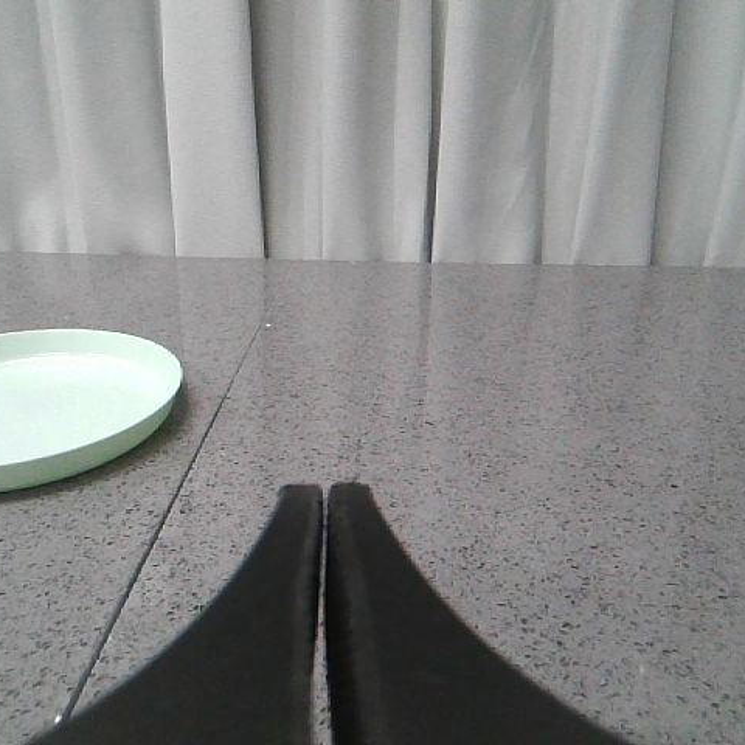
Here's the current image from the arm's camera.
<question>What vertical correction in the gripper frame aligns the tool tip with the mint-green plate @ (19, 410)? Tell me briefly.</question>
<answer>It's 123 millimeters down in the gripper's frame.</answer>
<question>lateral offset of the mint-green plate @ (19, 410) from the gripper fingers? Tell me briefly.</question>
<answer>Approximately 177 millimeters to the left.</answer>
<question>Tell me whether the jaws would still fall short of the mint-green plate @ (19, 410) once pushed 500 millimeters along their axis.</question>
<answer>No</answer>
